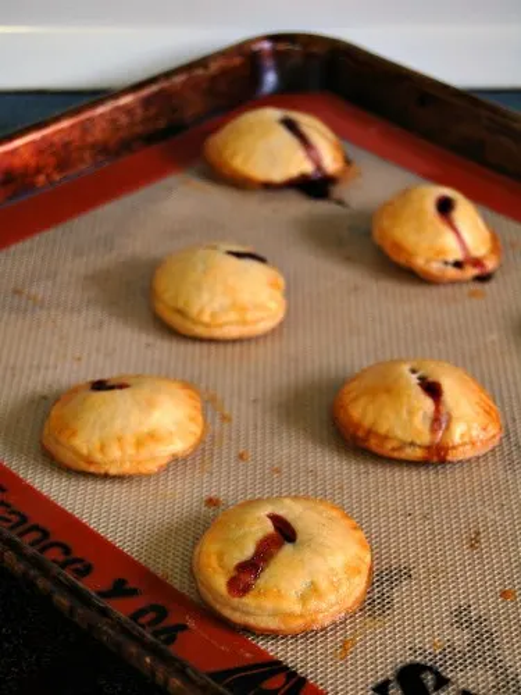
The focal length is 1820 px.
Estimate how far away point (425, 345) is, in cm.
82.6
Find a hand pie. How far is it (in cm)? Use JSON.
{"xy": [282, 565], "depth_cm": 68.9}
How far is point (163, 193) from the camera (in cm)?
91.7
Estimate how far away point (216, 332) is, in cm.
82.1
